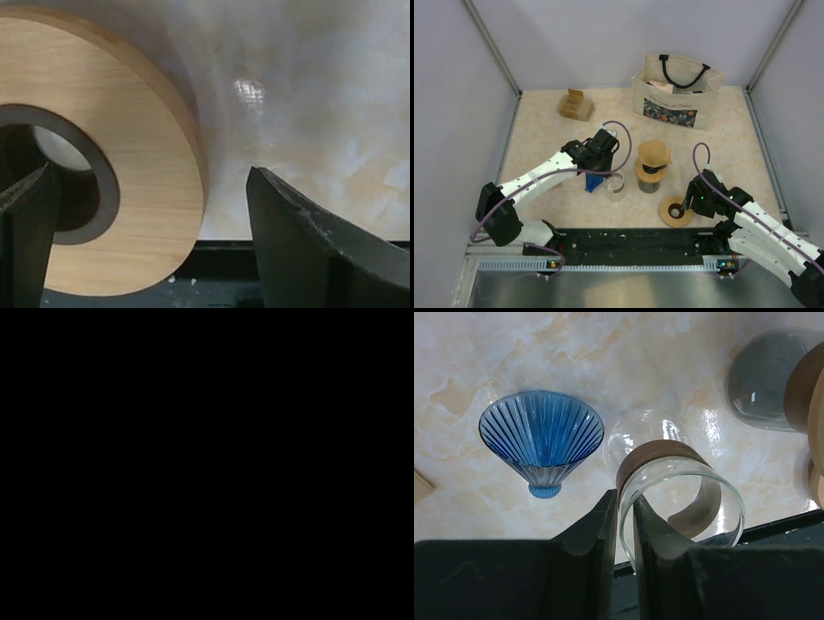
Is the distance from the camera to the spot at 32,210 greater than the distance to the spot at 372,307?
Yes.
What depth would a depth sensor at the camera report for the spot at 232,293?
Around 8.5 in.
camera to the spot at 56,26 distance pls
Around 5.2 in.
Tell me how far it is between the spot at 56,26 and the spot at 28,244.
Around 2.4 in.
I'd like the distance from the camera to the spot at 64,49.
Around 5.3 in.
